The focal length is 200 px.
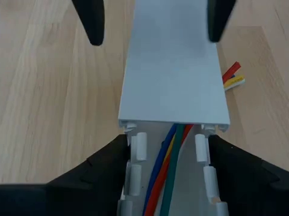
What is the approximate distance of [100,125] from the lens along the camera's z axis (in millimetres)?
126

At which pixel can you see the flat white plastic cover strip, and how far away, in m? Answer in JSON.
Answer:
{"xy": [172, 66], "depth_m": 0.095}

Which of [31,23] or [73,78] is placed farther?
[31,23]

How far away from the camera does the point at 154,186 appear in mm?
102

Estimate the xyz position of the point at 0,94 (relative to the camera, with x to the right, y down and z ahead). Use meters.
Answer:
(-0.097, -0.009, 0.135)

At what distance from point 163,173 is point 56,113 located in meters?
0.079

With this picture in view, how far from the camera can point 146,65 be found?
0.096 metres

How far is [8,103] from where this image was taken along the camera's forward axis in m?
0.132

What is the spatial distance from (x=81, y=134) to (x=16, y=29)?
106mm

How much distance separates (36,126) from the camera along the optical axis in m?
0.126

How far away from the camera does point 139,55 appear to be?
0.099 meters

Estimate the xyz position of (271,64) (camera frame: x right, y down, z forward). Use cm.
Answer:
(9.6, -3.3, 14.3)

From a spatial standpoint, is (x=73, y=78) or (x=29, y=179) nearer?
(x=29, y=179)

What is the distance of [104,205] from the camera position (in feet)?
0.220

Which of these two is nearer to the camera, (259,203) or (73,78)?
(259,203)

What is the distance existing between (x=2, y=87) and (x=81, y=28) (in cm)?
7.1

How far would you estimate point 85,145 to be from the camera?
12.1 centimetres

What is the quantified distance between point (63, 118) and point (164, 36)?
8.1cm
